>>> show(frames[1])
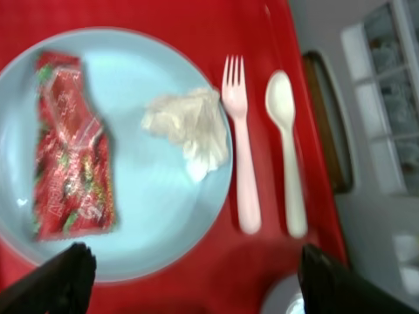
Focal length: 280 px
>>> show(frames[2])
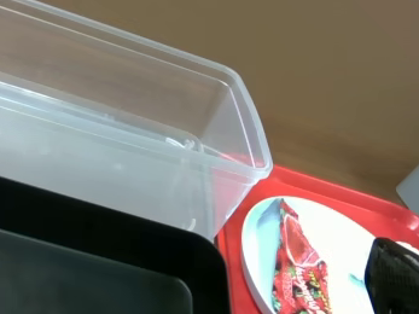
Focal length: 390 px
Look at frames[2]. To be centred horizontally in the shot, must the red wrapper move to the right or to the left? left
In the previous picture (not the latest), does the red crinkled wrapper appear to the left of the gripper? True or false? true
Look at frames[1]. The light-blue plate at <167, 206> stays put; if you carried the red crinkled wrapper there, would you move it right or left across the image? right
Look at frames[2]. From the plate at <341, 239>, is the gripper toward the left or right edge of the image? left
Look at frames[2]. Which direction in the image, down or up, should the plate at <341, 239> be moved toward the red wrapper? down
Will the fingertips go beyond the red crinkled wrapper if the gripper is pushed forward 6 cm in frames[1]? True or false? false
